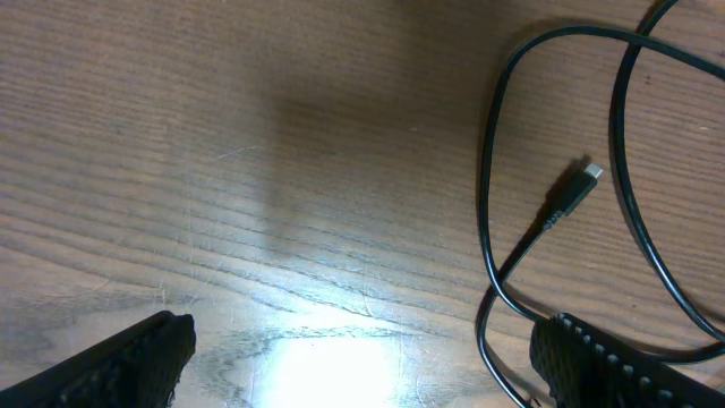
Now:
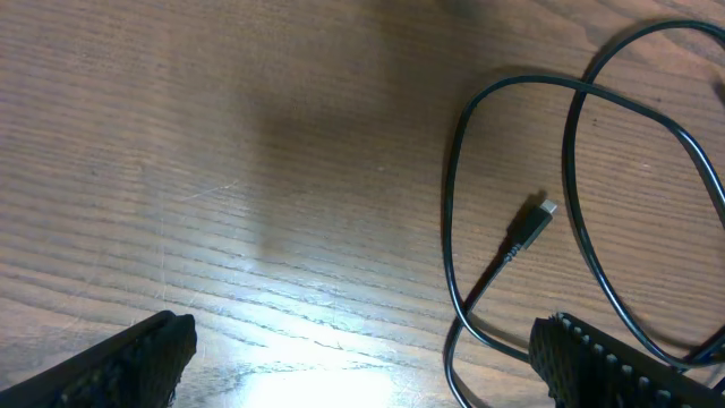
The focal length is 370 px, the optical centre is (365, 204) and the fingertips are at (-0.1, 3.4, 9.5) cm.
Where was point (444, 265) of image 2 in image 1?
[479, 232]
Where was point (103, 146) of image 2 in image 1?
[128, 105]
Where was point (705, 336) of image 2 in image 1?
out of view
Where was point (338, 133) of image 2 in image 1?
[369, 91]
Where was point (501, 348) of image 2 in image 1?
[536, 319]
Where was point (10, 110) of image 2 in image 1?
[35, 67]
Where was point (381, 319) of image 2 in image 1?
[411, 286]
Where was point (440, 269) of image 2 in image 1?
[474, 236]
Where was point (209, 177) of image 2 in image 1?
[235, 137]
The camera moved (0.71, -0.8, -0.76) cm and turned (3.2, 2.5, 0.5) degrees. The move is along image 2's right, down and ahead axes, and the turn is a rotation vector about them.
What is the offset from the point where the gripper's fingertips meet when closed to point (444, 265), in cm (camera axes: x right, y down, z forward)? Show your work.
Match in image 1: (479, 232)
Lens distortion: small
Corrected for the turn = (479, 232) rotated by (-3.2, -2.5, -0.5) degrees = (462, 251)
Parallax in x = 462 - 444 = 18 px
Pixels from centre = 462 - 365 = 97 px
Depth = (focal length * move right - pixels from centre * move ahead) / parallax = (370 * 0.71 - 97 * (-0.76)) / 18 = (262.7 - (-73.72)) / 18 = 336.42 / 18 = 18.7 cm
Right of the camera = (x - centre x) * depth / focal length = (444 - 365) * 18.7 / 370 = 4.0 cm
Down from the camera = (y - centre y) * depth / focal length = (265 - 204) * 18.7 / 370 = 3.1 cm
From the fingertips = (right, down, depth) - fingertips = (4.0, 3.1, 18.7) - (-0.1, 3.4, 9.5) = (4.1, -0.3, 9.2) cm
If I closed now, would that point be between the fingertips? no
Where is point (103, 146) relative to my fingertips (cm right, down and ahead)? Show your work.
Match in image 1: (128, 105)
Lens distortion: small
Corrected for the turn = (128, 105) rotated by (-3.2, -2.5, -0.5) degrees = (107, 126)
Parallax in y = 126 - 146 = -20 px
Pixels from centre = 126 - 204 = -78 px
Depth = (focal length * move down - pixels from centre * move ahead) / parallax = (370 * (-0.8) - (-78) * (-0.76)) / (-20) = (-296 - 59.28) / (-20) = -355.28 / (-20) = 17.8 cm
Right of the camera ≈ -12.8 cm
Down from the camera ≈ -2.8 cm
From the fingertips = (right, down, depth) - fingertips = (-12.8, -2.8, 17.8) - (-0.1, 3.4, 9.5) = (-12.7, -6.2, 8.3) cm
If I closed now, would that point be between the fingertips? no
